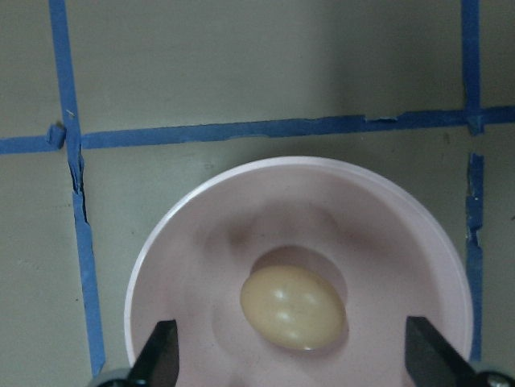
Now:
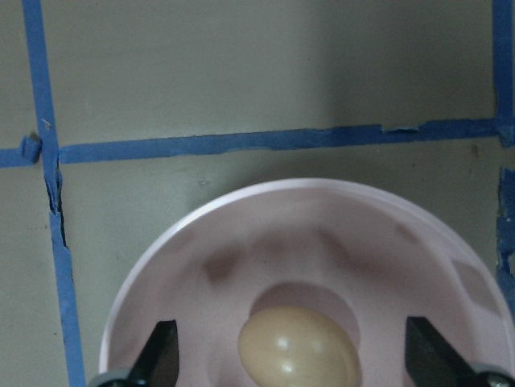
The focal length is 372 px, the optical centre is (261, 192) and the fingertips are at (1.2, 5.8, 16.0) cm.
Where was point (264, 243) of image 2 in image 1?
[263, 214]
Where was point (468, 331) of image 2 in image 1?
[435, 293]
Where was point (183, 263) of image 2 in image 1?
[191, 233]
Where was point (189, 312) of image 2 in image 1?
[197, 275]
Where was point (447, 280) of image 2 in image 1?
[420, 252]
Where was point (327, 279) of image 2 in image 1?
[320, 245]
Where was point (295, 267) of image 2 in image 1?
[291, 234]
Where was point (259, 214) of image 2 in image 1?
[258, 189]
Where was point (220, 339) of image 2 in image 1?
[225, 295]
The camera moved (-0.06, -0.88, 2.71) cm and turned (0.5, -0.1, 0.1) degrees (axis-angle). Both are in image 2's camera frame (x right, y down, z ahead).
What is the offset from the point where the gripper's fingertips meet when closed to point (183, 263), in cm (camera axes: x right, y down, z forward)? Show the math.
Match in image 1: (191, 233)
Lens distortion: small
Corrected for the turn = (191, 233) rotated by (-0.5, 0.1, -0.1) degrees = (192, 236)
Disparity in y = 236 - 263 = -27 px
Pixels from centre = 236 - 192 = 44 px
Depth = (focal length * move down - pixels from centre * move ahead) / disparity = (372 * (-0.88) - 44 * 2.71) / (-27) = (-327.36 - 119.24) / (-27) = -446.6 / (-27) = 16.5 cm
Right of the camera = (x - centre x) * depth / focal length = (183 - 261) * 16.5 / 372 = -3.5 cm
Down from the camera = (y - centre y) * depth / focal length = (263 - 192) * 16.5 / 372 = 3.1 cm
Offset = (right, down, depth) - fingertips = (-3.5, 3.1, 16.5) - (1.2, 5.8, 16.0) = (-4.7, -2.7, 0.5) cm
Between the fingers? no
